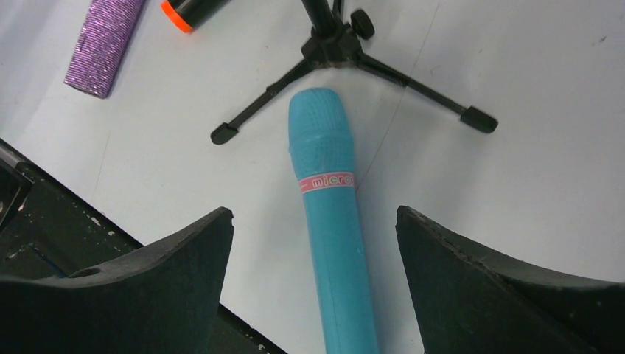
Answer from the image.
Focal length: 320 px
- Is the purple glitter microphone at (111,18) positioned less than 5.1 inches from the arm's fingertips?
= no
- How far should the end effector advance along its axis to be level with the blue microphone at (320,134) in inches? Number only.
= 2.7
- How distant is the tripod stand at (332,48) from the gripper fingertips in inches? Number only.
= 5.0
